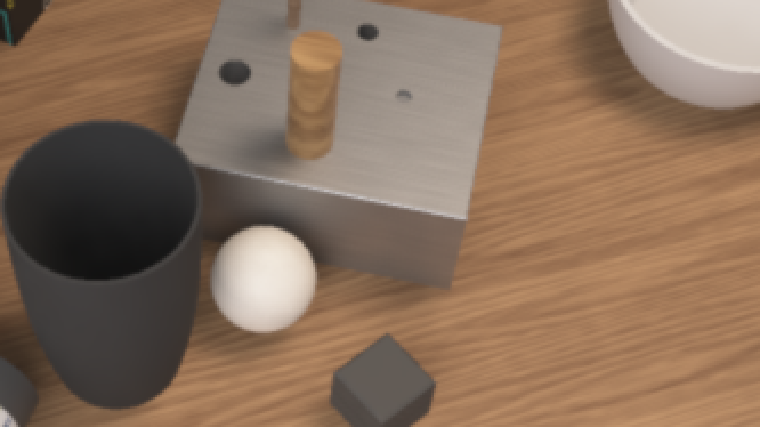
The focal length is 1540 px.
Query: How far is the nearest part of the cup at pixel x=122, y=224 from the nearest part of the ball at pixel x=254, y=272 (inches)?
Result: 0.4
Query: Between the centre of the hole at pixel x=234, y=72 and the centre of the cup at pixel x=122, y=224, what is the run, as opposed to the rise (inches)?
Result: 4.2
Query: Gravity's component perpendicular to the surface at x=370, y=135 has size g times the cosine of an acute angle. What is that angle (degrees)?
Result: 0
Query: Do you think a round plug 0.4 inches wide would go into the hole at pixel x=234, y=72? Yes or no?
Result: yes
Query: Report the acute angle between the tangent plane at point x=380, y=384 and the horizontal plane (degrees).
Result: 0
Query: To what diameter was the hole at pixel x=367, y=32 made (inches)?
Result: 0.3
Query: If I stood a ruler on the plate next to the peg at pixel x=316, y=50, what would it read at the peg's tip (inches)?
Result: 2.1
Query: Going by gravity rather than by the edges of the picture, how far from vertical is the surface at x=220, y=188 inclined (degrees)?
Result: 0
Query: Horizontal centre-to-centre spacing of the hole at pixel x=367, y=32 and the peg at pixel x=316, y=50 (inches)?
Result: 2.3
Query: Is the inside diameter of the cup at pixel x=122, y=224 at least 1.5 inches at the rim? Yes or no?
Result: yes
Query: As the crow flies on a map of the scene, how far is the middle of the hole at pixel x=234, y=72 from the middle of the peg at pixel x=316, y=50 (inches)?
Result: 1.7
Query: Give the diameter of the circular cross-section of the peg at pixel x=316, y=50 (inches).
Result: 0.7
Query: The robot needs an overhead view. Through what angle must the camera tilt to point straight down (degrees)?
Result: 34
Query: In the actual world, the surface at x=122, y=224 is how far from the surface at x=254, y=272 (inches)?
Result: 2.0
